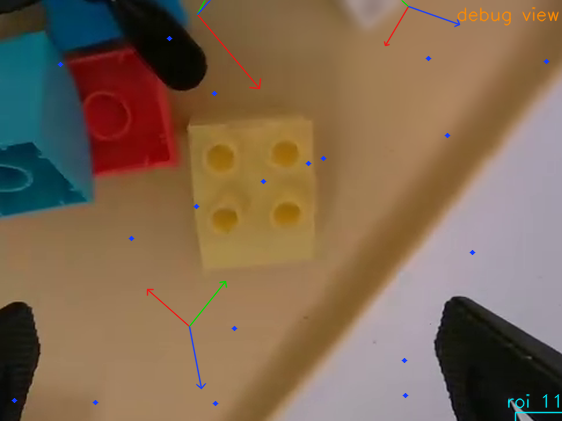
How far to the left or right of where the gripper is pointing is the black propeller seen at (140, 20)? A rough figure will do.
About 1 inch left.
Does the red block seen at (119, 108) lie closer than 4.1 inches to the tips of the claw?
yep
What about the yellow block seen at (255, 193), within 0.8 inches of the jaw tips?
nope
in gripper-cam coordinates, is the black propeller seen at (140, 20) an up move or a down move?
Up, in the camera frame.
